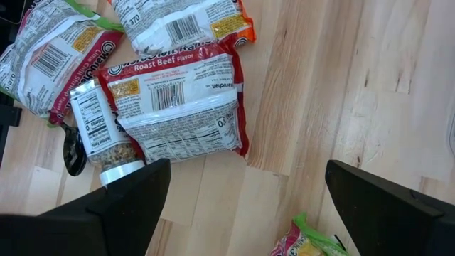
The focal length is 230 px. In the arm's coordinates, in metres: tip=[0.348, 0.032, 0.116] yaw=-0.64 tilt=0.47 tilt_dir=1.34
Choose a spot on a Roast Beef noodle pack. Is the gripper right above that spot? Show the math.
Roast Beef noodle pack: at (175, 89)
Going straight down, the gripper lands at: (263, 156)
Gap right in the image ≈ -0.071 m
Gap up in the image ≈ 0.058 m
Image right, in the arm's axes = (cos(yaw), sin(yaw)) = (cos(-0.64), sin(-0.64)) = (0.802, -0.597)
Image up, in the arm's axes = (-sin(yaw), cos(yaw)) = (0.597, 0.802)
Move = gap right × image right + gap up × image up = -0.071 × (0.802, -0.597) + 0.058 × (0.597, 0.802) = (-0.022, 0.089) m
Target = tip + move = (0.348, 0.032) + (-0.022, 0.089) = (0.326, 0.121) m
Length of the move = √((-0.022)² + 0.089²) = 0.092 m
Lined up (within 0.02 m)? 0.092 ≥ 0.02, so no
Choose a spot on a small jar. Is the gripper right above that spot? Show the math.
Small jar: at (108, 146)
Going straight down, the gripper lands at: (263, 156)
Gap right in the image ≈ -0.146 m
Gap up in the image ≈ 0.010 m
Image right, in the arm's axes = (cos(yaw), sin(yaw)) = (cos(-0.64), sin(-0.64)) = (0.802, -0.597)
Image up, in the arm's axes = (-sin(yaw), cos(yaw)) = (0.597, 0.802)
Move = gap right × image right + gap up × image up = -0.146 × (0.802, -0.597) + 0.010 × (0.597, 0.802) = (-0.111, 0.095) m
Target = tip + move = (0.348, 0.032) + (-0.111, 0.095) = (0.237, 0.127) m
Length of the move = √((-0.111)² + 0.095²) = 0.146 m
Lined up (within 0.02 m)? 0.146 ≥ 0.02, so no
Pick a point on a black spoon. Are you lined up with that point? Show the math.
Black spoon: at (75, 156)
Going straight down, the gripper lands at: (263, 156)
Gap right in the image ≈ -0.205 m
Gap up in the image ≈ -0.002 m
Image right, in the arm's axes = (cos(yaw), sin(yaw)) = (cos(-0.64), sin(-0.64)) = (0.802, -0.597)
Image up, in the arm's axes = (-sin(yaw), cos(yaw)) = (0.597, 0.802)
Move = gap right × image right + gap up × image up = -0.205 × (0.802, -0.597) + (-0.002) × (0.597, 0.802) = (-0.166, 0.121) m
Target = tip + move = (0.348, 0.032) + (-0.166, 0.121) = (0.182, 0.153) m
Length of the move = √((-0.166)² + 0.121²) = 0.205 m
Lined up (within 0.02 m)? 0.205 ≥ 0.02, so no
